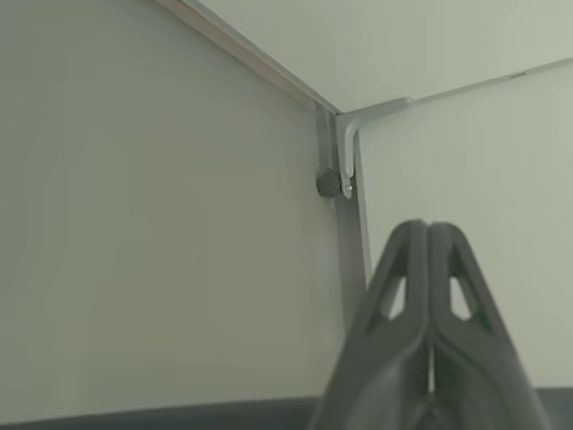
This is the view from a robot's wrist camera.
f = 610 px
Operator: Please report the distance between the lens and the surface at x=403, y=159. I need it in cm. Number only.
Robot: 115.4
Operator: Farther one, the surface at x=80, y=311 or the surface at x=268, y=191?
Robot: surface at x=268, y=191
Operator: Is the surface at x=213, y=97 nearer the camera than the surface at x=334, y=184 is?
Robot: Yes
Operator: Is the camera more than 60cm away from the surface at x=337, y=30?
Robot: Yes
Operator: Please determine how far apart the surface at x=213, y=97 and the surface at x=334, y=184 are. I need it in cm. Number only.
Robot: 30.0
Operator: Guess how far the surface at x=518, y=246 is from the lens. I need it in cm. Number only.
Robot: 97.5
